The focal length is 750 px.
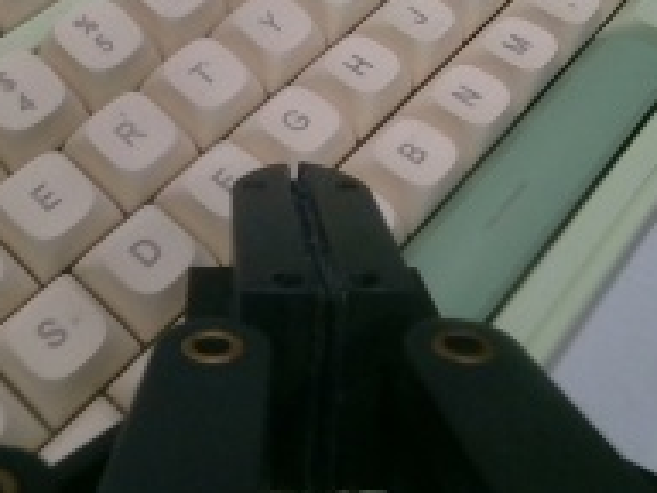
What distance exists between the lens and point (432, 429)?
64mm

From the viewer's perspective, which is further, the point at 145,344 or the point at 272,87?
the point at 272,87

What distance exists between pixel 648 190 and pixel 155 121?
0.310ft

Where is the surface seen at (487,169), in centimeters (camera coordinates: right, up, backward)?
(2.9, 1.5, -14.3)

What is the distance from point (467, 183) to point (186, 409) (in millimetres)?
93

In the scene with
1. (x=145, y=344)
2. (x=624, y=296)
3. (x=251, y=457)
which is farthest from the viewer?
(x=624, y=296)

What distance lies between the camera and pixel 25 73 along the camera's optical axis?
12.4 centimetres

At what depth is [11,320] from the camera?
10.9 centimetres

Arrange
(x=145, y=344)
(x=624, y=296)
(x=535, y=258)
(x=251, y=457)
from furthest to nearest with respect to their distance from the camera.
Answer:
(x=624, y=296) → (x=535, y=258) → (x=145, y=344) → (x=251, y=457)

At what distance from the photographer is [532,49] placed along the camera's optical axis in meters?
0.155

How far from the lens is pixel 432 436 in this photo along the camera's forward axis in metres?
0.064

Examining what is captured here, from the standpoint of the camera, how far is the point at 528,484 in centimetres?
5.6

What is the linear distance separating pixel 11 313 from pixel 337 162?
0.208ft

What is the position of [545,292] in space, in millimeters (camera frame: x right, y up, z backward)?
(37, -8, -135)

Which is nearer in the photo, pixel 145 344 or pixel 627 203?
pixel 145 344

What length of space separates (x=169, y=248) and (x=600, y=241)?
78 millimetres

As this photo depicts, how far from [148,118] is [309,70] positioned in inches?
1.34

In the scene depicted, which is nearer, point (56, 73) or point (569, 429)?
point (569, 429)

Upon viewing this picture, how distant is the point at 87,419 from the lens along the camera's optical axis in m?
0.106

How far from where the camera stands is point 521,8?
162mm

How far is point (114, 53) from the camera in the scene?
0.131 metres

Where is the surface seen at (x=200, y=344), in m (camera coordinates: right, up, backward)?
(-0.012, -0.009, -0.070)

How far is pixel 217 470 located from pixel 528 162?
102 millimetres
